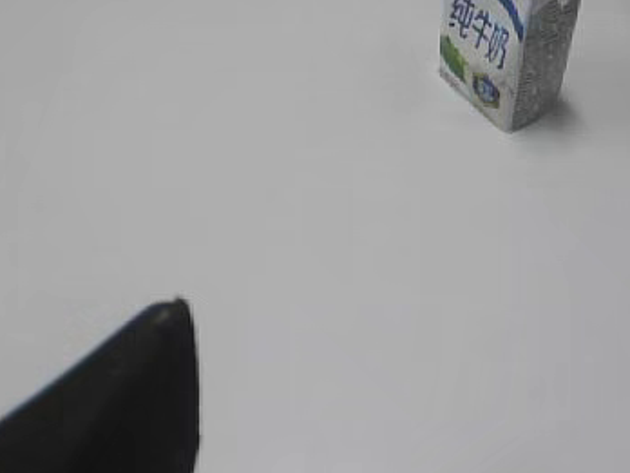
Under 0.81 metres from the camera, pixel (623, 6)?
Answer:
Yes.
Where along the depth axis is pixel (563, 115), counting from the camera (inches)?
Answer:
From where the picture was taken, pixel (563, 115) is about 19.0 inches away.
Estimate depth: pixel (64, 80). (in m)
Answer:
Pixel (64, 80) appears at a camera distance of 0.520 metres.
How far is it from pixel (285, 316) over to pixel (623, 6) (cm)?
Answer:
In the real scene, pixel (285, 316) and pixel (623, 6) are separated by 30.3 centimetres, point to point.
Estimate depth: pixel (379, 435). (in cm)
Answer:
The range from the camera to pixel (379, 435) is 37.7 centimetres.
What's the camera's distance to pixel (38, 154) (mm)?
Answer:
The estimated depth of pixel (38, 154) from the camera is 485 millimetres.
